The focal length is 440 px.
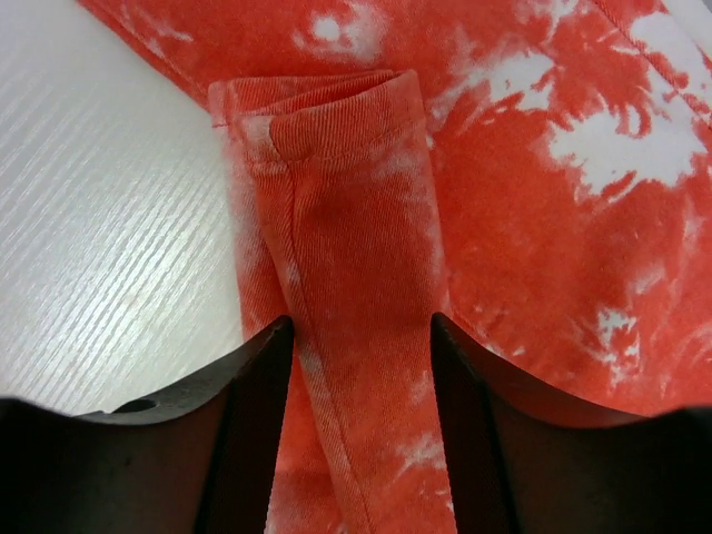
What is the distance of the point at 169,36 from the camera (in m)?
0.145

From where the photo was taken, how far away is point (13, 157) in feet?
0.477

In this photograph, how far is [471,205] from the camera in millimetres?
179

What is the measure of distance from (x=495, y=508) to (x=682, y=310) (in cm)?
19.2

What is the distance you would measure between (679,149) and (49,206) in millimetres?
254

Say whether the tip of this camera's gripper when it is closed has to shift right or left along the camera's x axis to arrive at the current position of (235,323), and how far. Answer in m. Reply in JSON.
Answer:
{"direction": "left", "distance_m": 0.048}

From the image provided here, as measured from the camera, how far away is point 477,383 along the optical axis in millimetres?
87

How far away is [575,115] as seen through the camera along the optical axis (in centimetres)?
17.7

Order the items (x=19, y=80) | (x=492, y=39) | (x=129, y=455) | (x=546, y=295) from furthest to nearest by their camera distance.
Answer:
(x=546, y=295) > (x=492, y=39) > (x=19, y=80) > (x=129, y=455)

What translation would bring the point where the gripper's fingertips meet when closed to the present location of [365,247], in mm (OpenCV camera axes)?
(3, -26, 5)

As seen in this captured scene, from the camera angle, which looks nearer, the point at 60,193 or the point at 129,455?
the point at 129,455

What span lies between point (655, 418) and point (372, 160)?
0.123 meters

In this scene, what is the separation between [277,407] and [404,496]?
0.311 ft

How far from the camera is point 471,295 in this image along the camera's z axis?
188 millimetres

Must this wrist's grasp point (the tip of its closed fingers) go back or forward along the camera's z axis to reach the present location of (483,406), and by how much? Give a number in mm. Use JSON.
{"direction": "back", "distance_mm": 69}

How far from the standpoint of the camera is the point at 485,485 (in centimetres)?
7.9

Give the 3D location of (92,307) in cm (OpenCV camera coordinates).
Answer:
(-9.9, 1.4, 15.9)

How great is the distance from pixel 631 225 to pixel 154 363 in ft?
0.691

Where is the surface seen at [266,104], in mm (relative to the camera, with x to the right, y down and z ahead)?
(-31, -54, 142)

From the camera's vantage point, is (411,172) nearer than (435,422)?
Yes

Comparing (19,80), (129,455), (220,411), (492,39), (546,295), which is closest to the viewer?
(129,455)

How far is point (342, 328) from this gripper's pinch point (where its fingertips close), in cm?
1.2

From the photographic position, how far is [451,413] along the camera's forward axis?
110 millimetres

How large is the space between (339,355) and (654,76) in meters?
0.175

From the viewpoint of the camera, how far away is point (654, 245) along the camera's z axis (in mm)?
199

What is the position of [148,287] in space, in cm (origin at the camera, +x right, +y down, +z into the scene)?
(-7.9, 0.7, 16.1)

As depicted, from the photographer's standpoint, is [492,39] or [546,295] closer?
[492,39]
